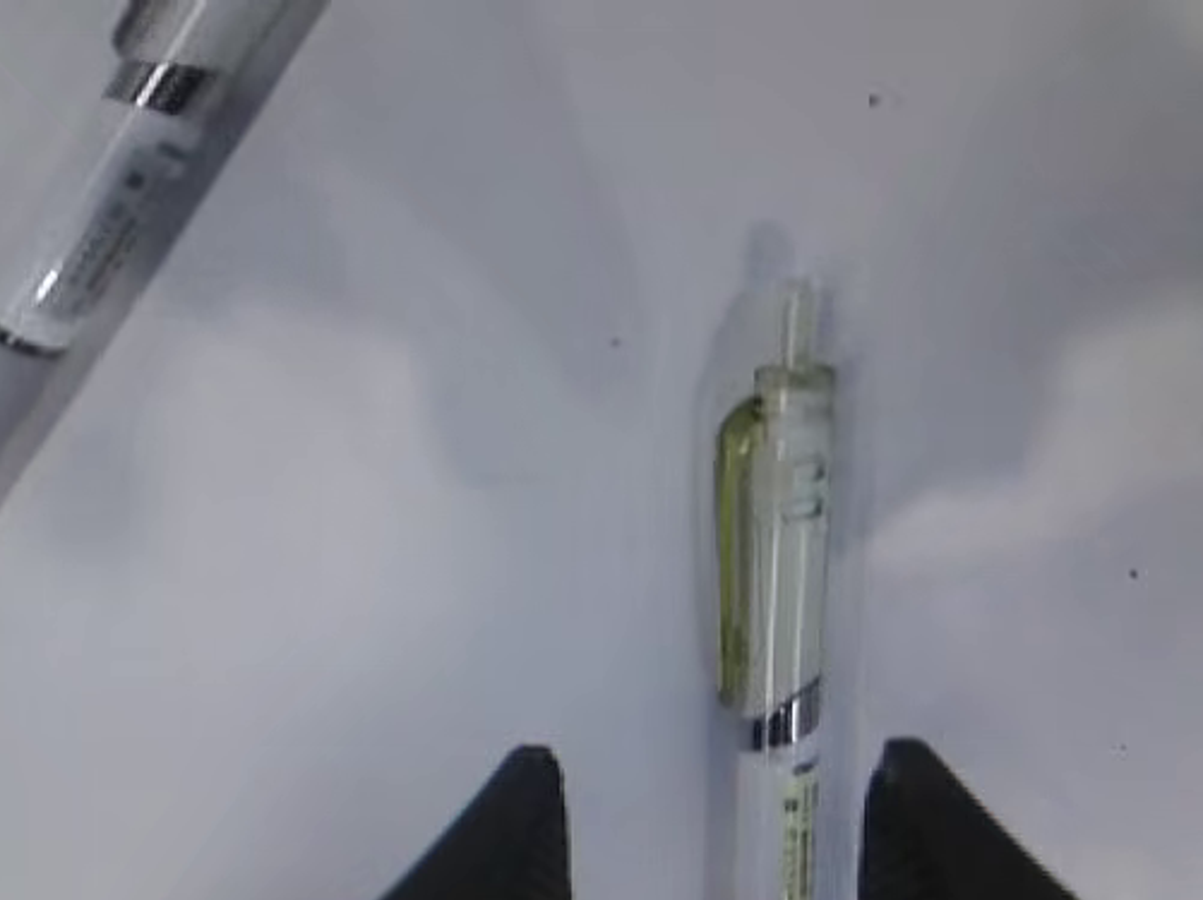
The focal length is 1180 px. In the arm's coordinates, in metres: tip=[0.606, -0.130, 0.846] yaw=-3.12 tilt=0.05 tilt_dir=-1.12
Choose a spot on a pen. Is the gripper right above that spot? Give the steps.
Pen: at (776, 433)
Spot straight below the gripper: (709, 596)
Offset right in the image ≈ 0.010 m
Offset up in the image ≈ 0.024 m
Image right, in the arm's axes = (cos(yaw), sin(yaw)) = (cos(-3.12), sin(-3.12)) = (-1.000, -0.022)
Image up, in the arm's axes = (-sin(yaw), cos(yaw)) = (0.022, -1.000)
Move = offset right × image right + offset up × image up = 0.010 × (-1.000, -0.022) + 0.024 × (0.022, -1.000) = (-0.009, -0.024) m
New position = tip + move = (0.606, -0.130) + (-0.009, -0.024) = (0.597, -0.154) m
Distance to move = √((-0.009)² + (-0.024)²) = 0.026 m
Lined up (within 0.02 m)? 0.026 ≥ 0.02, so no
